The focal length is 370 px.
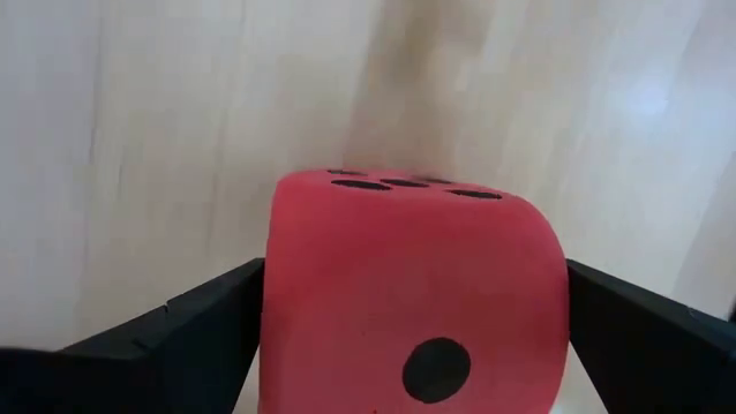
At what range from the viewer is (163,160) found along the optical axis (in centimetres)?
15.1

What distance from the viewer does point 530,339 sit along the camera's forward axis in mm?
95

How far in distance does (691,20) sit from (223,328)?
287 millimetres

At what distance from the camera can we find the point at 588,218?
21.6 cm

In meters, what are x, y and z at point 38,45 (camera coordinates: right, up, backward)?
(-0.118, 0.058, -0.134)

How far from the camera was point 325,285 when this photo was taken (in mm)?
88

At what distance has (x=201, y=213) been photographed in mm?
158

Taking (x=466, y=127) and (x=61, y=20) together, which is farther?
(x=466, y=127)

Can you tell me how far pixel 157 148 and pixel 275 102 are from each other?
50 millimetres

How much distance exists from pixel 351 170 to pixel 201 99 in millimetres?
69

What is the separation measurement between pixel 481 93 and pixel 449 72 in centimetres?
2.0

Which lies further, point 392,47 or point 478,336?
point 392,47

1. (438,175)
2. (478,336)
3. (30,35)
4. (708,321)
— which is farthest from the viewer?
(438,175)

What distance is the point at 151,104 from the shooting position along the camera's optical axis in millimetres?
146

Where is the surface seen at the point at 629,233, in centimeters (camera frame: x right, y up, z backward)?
(16.1, -1.6, -22.7)

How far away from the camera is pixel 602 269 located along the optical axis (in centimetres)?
22.6

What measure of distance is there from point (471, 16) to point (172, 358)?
181 millimetres

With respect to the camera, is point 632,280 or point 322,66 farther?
point 632,280

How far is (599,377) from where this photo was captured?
85mm

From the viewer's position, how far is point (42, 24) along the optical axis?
13.3 centimetres

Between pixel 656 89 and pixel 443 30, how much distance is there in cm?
13.9

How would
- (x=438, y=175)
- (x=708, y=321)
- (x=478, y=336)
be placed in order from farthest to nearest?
(x=438, y=175) → (x=478, y=336) → (x=708, y=321)

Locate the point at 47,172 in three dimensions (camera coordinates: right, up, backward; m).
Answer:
(-0.121, 0.013, -0.141)
